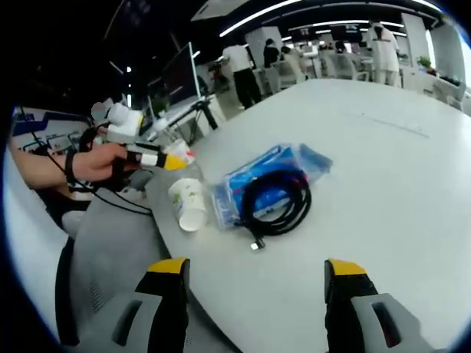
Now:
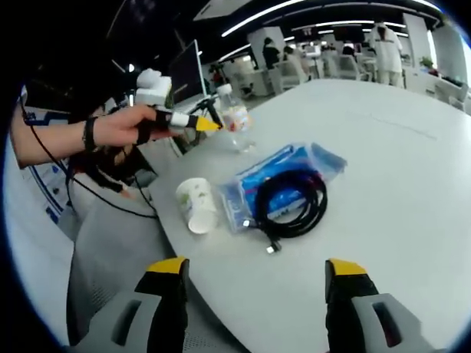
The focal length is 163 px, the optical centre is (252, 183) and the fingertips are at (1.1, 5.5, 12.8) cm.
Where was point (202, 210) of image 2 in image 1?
[192, 208]
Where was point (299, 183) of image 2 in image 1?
[285, 183]
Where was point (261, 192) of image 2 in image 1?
[248, 192]
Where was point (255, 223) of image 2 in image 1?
[241, 221]
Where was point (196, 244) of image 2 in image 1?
[187, 241]
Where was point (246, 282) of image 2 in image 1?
[233, 278]
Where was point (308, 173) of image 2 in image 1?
[294, 173]
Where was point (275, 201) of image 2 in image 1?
[261, 200]
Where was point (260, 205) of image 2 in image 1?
[246, 204]
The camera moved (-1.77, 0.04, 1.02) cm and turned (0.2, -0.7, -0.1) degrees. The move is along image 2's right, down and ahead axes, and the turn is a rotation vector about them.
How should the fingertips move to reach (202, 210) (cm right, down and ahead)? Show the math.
Match in image 1: (192, 208)
Lens distortion: small
Corrected for the turn = (192, 208) rotated by (-0.2, 0.7, 0.1) degrees = (194, 208)
Parallax in x = 194 - 202 = -8 px, too small to triangulate
Estimated depth ≈ 23.6 cm
Right of the camera ≈ -7.6 cm
Down from the camera ≈ 4.1 cm
Offset = (right, down, depth) - fingertips = (-7.6, 4.1, 23.6) - (1.1, 5.5, 12.8) = (-8.7, -1.4, 10.8) cm
Would closing now pinch that exact spot? no
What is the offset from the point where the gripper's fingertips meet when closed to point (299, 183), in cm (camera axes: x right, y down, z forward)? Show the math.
Match in image 1: (285, 183)
Lens distortion: too large to triangulate
Estimated depth ≈ 24.7 cm
Right of the camera ≈ 7.3 cm
Down from the camera ≈ 0.1 cm
Offset = (right, down, depth) - fingertips = (7.3, 0.1, 24.7) - (1.1, 5.5, 12.8) = (6.2, -5.4, 11.9) cm
Would closing now pinch that exact spot? no
